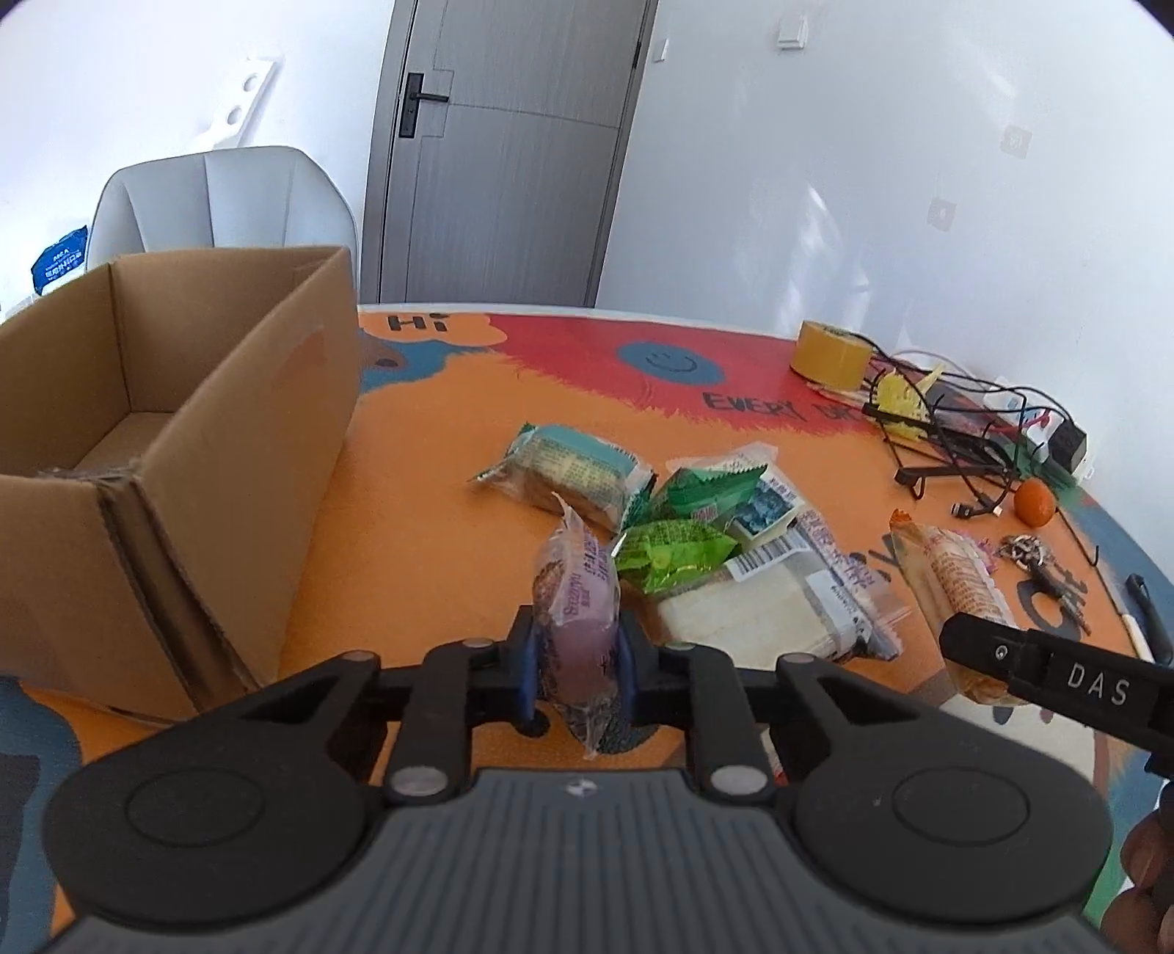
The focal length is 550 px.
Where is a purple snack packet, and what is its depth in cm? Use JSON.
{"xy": [580, 587], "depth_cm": 13.1}
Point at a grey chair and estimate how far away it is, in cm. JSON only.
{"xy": [219, 198], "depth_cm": 64.4}
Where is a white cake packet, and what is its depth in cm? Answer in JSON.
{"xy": [770, 610], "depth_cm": 17.6}
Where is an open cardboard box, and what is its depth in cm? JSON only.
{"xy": [185, 439], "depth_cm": 9.5}
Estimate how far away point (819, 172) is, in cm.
90.7
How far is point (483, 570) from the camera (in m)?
0.220
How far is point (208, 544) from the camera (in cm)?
10.3
